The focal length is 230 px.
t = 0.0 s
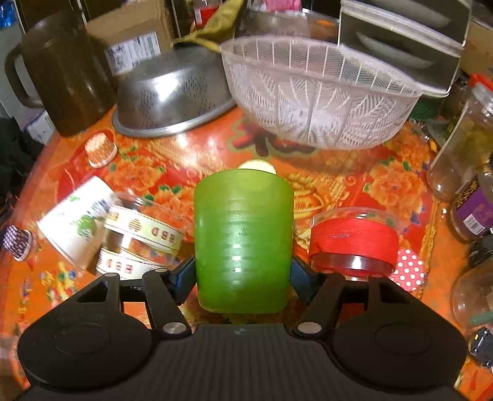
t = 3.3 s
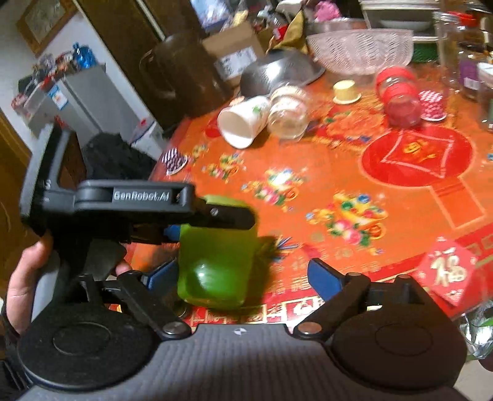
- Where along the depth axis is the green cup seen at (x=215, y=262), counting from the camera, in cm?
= 16.2
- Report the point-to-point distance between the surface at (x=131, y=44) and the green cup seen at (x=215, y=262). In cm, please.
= 131.0
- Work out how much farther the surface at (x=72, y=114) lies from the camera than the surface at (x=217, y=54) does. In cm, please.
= 43.4
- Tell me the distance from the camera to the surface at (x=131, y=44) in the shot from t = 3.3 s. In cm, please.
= 89.7
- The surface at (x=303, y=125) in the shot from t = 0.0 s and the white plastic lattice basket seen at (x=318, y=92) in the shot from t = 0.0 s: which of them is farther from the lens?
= surface at (x=303, y=125) in the shot from t = 0.0 s
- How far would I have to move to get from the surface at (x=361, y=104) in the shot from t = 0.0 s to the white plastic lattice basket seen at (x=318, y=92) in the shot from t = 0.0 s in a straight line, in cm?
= 3.8
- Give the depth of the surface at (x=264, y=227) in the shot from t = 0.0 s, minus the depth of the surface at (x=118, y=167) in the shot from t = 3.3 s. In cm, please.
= -92.8
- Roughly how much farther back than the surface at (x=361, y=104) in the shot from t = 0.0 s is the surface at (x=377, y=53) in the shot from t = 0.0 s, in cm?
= 12.8
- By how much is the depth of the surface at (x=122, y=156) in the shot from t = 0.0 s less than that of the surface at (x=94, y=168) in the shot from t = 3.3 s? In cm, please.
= 71.1
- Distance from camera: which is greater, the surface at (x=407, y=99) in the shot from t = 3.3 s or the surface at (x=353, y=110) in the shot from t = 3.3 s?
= surface at (x=353, y=110) in the shot from t = 3.3 s
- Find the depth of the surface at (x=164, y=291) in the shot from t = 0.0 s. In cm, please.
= 7.8
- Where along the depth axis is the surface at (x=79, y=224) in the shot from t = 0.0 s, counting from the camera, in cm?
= 16.5
